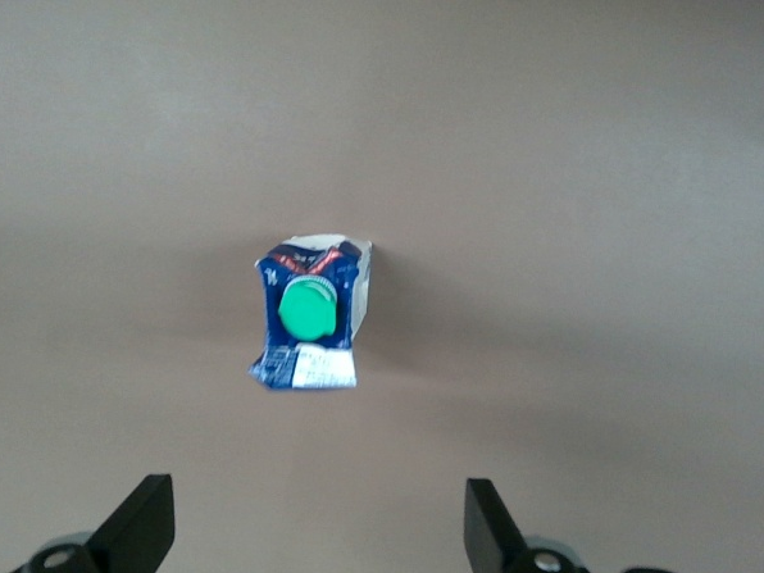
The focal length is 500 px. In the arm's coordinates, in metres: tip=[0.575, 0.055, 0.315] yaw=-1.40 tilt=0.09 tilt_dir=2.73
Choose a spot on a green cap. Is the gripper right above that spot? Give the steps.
Green cap: at (307, 310)
Where the gripper would land: (347, 369)
Offset right in the picture ~ -0.021 m
Offset up in the picture ~ 0.038 m
Picture right, in the arm's axes = (cos(yaw), sin(yaw)) = (cos(-1.40), sin(-1.40)) = (0.170, -0.985)
Picture up, in the arm's axes = (-sin(yaw), cos(yaw)) = (0.985, 0.170)
Move = offset right * picture right + offset up * picture up = -0.021 * (0.170, -0.985) + 0.038 * (0.985, 0.170) = (0.034, 0.027) m
Target = tip + move = (0.575, 0.055) + (0.034, 0.027) = (0.609, 0.082) m
Distance to move = sqrt(0.034**2 + 0.027**2) = 0.043 m
Lined up (within 0.02 m)? 0.043 >= 0.02, so no
